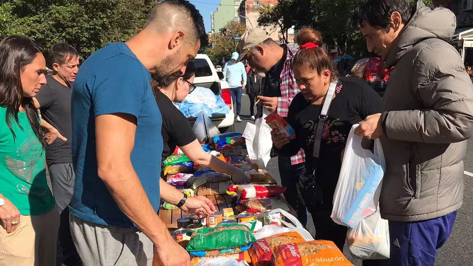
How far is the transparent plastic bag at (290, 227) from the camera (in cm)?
227.3
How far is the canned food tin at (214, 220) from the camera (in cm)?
236.3
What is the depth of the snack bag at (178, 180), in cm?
339.8
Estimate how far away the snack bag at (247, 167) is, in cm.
356.6
